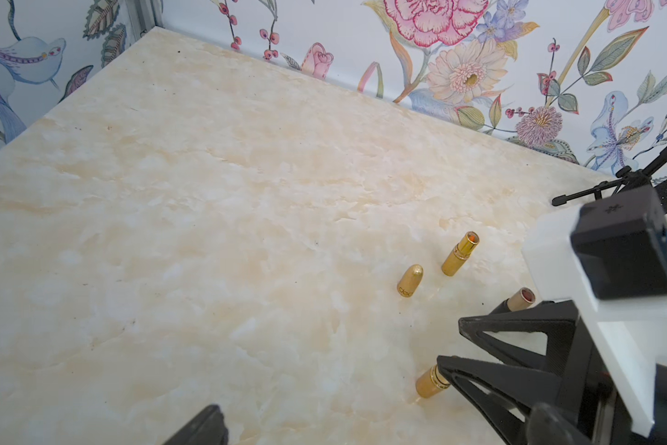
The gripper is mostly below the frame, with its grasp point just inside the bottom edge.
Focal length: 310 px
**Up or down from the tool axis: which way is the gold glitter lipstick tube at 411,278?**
Down

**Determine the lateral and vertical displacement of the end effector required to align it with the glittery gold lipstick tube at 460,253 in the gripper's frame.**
9.1 cm to the right / 7.2 cm down

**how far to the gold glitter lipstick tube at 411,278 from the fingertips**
Around 22.3 cm

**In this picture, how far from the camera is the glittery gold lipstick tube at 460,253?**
Around 34.3 cm

